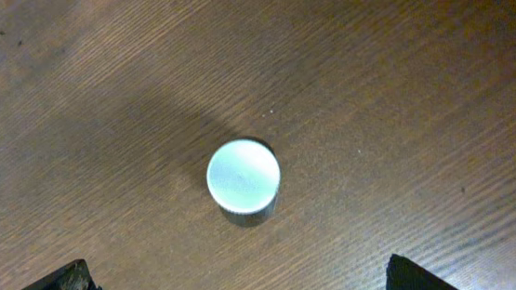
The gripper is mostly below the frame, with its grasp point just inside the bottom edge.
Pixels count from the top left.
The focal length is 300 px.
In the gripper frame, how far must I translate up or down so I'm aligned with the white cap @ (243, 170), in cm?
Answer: up: 2.0
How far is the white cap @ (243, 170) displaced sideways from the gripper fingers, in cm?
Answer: right: 0.6
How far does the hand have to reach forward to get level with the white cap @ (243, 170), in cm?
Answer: 3.7
